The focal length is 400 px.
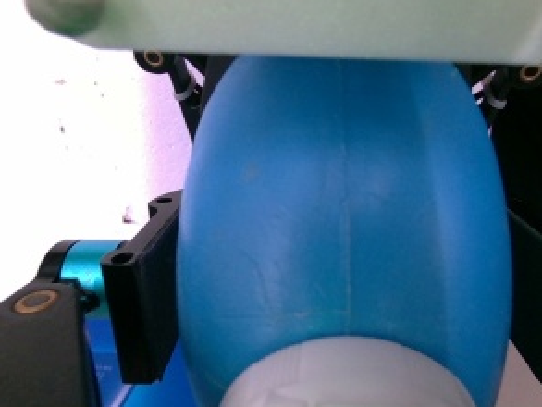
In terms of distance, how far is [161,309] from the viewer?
8.2 centimetres

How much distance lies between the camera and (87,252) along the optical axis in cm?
8.1

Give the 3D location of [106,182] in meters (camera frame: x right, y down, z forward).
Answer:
(-0.117, -0.015, 0.297)

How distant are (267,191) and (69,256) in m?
0.05

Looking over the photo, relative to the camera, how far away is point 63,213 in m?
0.31

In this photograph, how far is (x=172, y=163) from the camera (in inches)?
11.37

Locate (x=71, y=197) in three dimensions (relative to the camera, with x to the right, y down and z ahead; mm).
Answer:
(-145, -5, 302)

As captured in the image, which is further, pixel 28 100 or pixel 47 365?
pixel 28 100

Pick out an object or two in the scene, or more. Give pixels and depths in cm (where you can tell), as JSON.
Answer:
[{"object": "white cap", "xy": [352, 391]}, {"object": "bottle", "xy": [343, 215], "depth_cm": 5.6}]

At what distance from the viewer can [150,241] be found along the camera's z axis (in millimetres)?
79

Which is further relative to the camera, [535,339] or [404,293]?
[535,339]

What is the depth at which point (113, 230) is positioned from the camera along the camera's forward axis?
0.31 m

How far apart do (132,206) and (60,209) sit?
0.05 m

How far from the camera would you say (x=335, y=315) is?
0.06 meters

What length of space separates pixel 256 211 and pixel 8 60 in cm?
29.0

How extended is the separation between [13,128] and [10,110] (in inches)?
0.49

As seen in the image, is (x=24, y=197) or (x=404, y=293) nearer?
(x=404, y=293)

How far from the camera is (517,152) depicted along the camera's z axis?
0.34 meters
